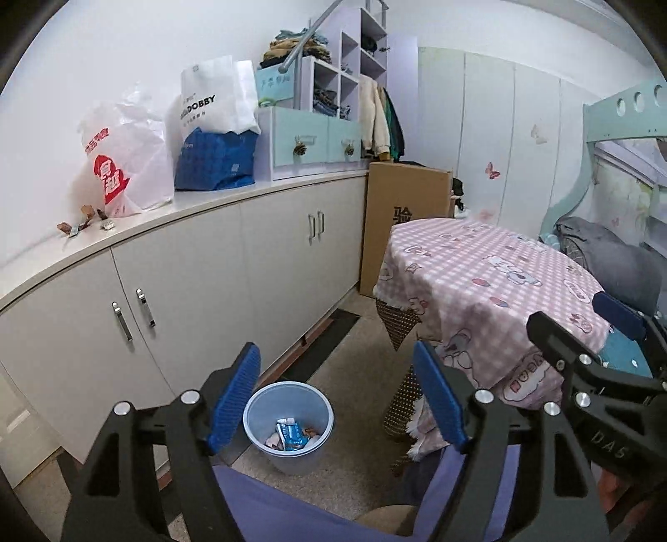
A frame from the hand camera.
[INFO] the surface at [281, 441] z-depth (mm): 716
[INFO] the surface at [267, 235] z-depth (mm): 802
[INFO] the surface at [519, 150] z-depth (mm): 1337
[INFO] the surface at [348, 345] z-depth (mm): 1238
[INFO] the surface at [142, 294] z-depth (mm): 445
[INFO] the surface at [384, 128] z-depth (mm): 1339
